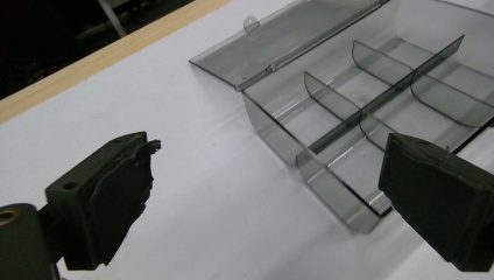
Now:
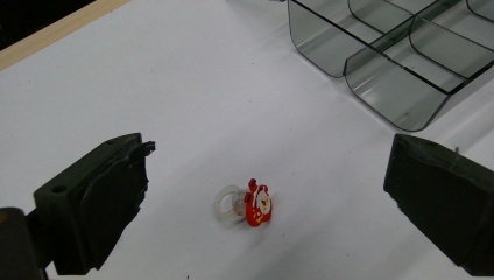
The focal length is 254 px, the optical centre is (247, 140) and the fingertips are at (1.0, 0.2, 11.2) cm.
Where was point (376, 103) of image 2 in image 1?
[327, 198]
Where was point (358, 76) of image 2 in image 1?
[307, 170]
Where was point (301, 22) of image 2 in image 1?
[254, 113]
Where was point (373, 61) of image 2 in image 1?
[316, 161]
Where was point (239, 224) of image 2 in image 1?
out of view
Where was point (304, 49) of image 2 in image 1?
[263, 133]
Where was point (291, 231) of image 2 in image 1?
out of view
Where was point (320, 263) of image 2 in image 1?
out of view
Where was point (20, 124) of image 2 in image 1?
out of view
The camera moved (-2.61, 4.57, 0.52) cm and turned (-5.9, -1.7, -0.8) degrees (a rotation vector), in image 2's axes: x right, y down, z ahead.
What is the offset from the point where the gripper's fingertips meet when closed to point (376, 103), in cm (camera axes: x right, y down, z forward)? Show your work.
In image 1: (327, 198)
Lens distortion: small
Without the rotation = (327, 198) rotated by (5.9, 1.7, 0.8) degrees = (333, 173)
Shift in y = 173 - 103 = 70 px
Pixels from centre = 173 - 140 = 33 px
Depth = (focal length · move down - pixels from centre · move ahead) / shift = (254 · 4.57 - 33 · 0.52) / 70 = (1160.78 - 17.16) / 70 = 1143.62 / 70 = 16.3 cm
Right of the camera = (x - centre x) · depth / focal length = (376 - 247) · 16.3 / 254 = 8.3 cm
Down from the camera = (y - centre y) · depth / focal length = (103 - 140) · 16.3 / 254 = -2.4 cm
Offset = (right, down, depth) - fingertips = (8.3, -2.4, 16.3) - (1.0, 0.2, 11.2) = (7.3, -2.6, 5.1) cm
Is that point where the fingertips would close? no
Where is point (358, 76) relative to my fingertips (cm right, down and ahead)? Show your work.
In image 1: (307, 170)
Lens distortion: small
Without the rotation = (307, 170) rotated by (5.9, 1.7, 0.8) degrees = (314, 145)
Shift in y = 145 - 76 = 69 px
Pixels from centre = 145 - 140 = 5 px
Depth = (focal length · move down - pixels from centre · move ahead) / shift = (254 · 4.57 - 5 · 0.52) / 69 = (1160.78 - 2.6) / 69 = 1158.18 / 69 = 16.8 cm
Right of the camera = (x - centre x) · depth / focal length = (358 - 247) · 16.8 / 254 = 7.3 cm
Down from the camera = (y - centre y) · depth / focal length = (76 - 140) · 16.8 / 254 = -4.2 cm
Offset = (right, down, depth) - fingertips = (7.3, -4.2, 16.8) - (1.0, 0.2, 11.2) = (6.3, -4.4, 5.6) cm
Is that point where the fingertips would close? no
